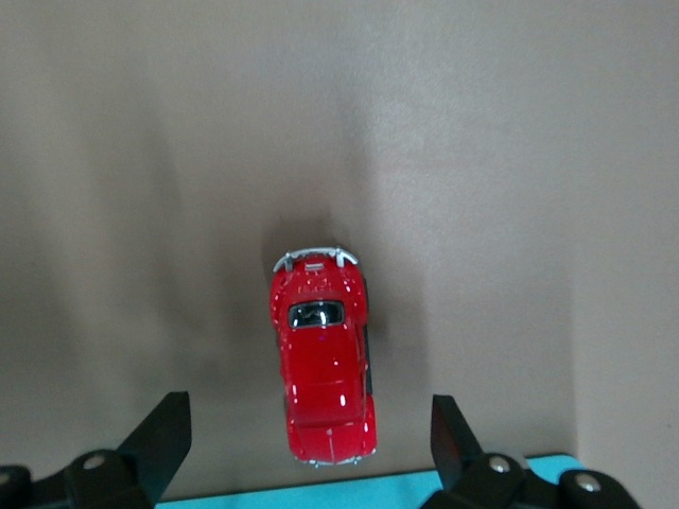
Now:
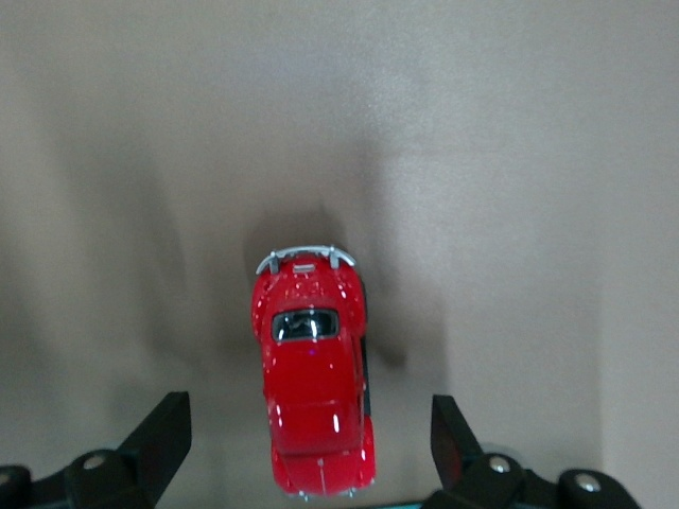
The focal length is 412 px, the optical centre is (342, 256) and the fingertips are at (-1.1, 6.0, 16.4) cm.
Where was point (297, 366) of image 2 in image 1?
[309, 350]
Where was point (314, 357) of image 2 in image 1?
[323, 342]
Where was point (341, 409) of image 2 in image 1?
[346, 388]
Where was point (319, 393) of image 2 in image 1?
[328, 374]
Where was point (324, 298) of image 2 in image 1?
[331, 292]
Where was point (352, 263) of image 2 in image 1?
[355, 262]
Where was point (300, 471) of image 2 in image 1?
[312, 440]
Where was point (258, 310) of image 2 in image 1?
[275, 302]
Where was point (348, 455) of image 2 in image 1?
[352, 425]
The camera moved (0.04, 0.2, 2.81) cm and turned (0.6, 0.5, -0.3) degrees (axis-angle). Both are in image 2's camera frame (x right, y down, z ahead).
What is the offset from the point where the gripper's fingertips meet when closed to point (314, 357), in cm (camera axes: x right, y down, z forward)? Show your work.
Same point in image 1: (323, 342)
Lens distortion: small
Corrected for the turn = (323, 342) rotated by (-0.6, -0.5, 0.3) degrees = (319, 346)
Disparity in y = 346 - 357 = -11 px
Pixels from centre = 346 - 256 = 90 px
Depth = (focal length * move down - pixels from centre * move ahead) / disparity = (412 * 0.2 - 90 * 2.81) / (-11) = (82.4 - 252.9) / (-11) = -170.5 / (-11) = 15.5 cm
Right of the camera = (x - centre x) * depth / focal length = (314 - 342) * 15.5 / 412 = -1.1 cm
Down from the camera = (y - centre y) * depth / focal length = (357 - 256) * 15.5 / 412 = 3.8 cm
From the fingertips = (right, down, depth) - fingertips = (-1.1, 3.8, 15.5) - (-1.1, 6.0, 16.4) = (0.0, -2.2, -0.9) cm
Between the fingers? no
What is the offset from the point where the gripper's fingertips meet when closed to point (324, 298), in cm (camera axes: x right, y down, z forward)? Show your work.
Same point in image 1: (331, 292)
Lens distortion: small
Corrected for the turn = (331, 292) rotated by (-0.6, -0.5, 0.3) degrees = (327, 296)
Disparity in x = 327 - 324 = 3 px, too small to triangulate
Depth by eye ~ 15.4 cm
Right of the camera = (x - centre x) * depth / focal length = (324 - 342) * 15.4 / 412 = -0.7 cm
Down from the camera = (y - centre y) * depth / focal length = (298 - 256) * 15.4 / 412 = 1.6 cm
From the fingertips = (right, down, depth) - fingertips = (-0.7, 1.6, 15.4) - (-1.1, 6.0, 16.4) = (0.4, -4.4, -1.0) cm
Between the fingers? no
